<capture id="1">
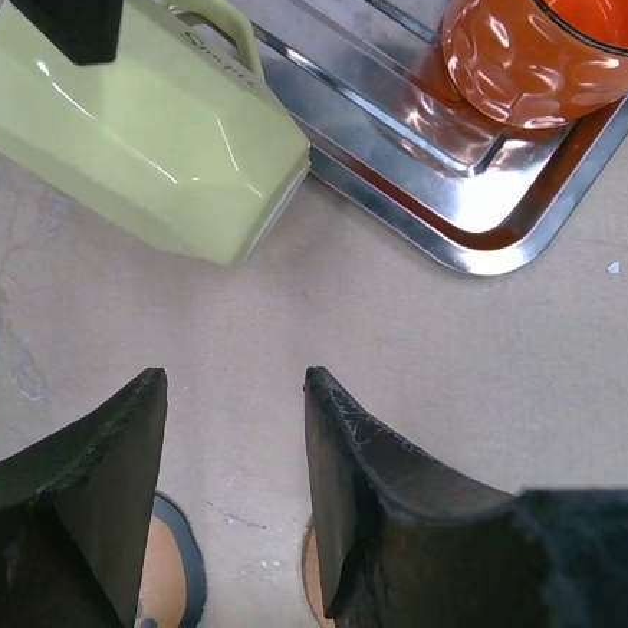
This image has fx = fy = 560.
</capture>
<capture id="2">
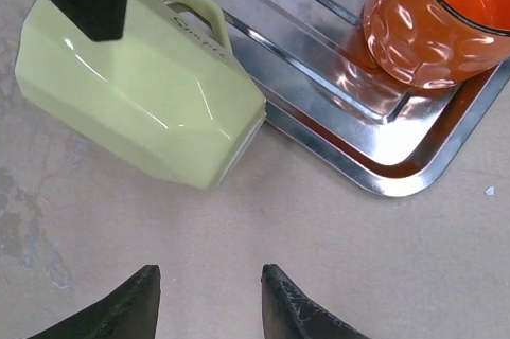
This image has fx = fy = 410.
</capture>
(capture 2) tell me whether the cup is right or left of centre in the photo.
Left
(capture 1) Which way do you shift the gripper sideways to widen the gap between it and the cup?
Right
